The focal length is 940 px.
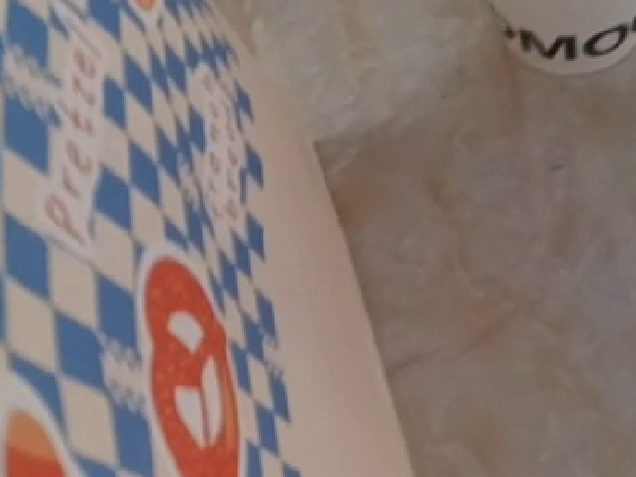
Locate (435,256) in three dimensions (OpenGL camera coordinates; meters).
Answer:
(0.045, -0.007, -0.365)

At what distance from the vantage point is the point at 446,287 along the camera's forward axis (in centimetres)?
35.8

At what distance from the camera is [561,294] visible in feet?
1.13

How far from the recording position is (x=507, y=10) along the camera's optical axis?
13.93 inches

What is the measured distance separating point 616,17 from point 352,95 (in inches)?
4.67

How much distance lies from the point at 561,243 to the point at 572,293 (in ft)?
0.07

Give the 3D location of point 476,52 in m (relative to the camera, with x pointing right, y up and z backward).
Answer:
(0.068, 0.079, -0.398)

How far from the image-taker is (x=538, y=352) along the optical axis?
337 mm

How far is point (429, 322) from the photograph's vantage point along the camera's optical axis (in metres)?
0.35

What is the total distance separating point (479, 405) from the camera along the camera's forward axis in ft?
1.10

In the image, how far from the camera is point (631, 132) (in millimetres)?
362

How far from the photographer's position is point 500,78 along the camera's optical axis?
15.33 inches

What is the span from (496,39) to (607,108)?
0.06 m

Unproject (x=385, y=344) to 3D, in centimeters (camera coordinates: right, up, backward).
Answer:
(2.6, -4.0, -35.5)

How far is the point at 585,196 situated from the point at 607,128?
3.1 cm

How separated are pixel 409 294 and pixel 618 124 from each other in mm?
107

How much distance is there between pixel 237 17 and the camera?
1.459 feet

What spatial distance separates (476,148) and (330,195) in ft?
0.20
